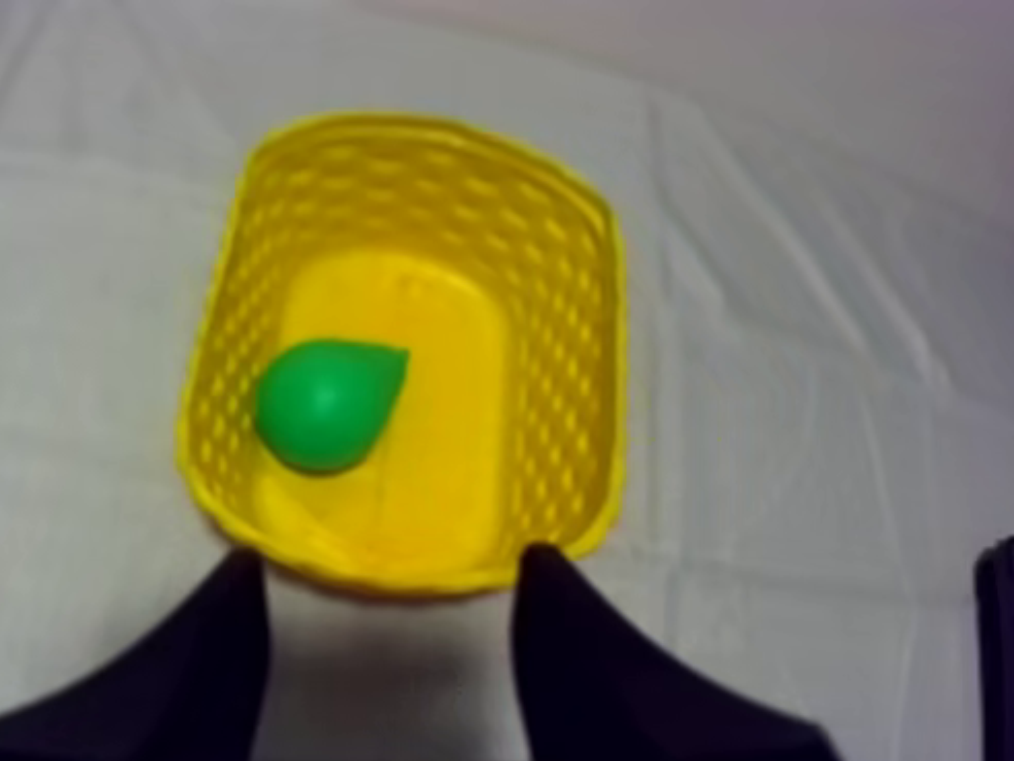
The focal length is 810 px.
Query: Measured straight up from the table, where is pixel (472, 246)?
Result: about 2.8 cm
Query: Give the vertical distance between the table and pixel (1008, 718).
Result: about 2.5 cm
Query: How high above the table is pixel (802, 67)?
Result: about 6.3 cm
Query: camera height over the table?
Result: about 38.7 cm
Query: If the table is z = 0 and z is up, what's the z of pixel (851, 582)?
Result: about 0.0 cm
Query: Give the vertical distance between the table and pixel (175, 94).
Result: about 0.0 cm
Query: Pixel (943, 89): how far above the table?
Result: about 10.3 cm
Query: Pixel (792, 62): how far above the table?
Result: about 6.4 cm
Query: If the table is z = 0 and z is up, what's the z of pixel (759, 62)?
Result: about 5.2 cm
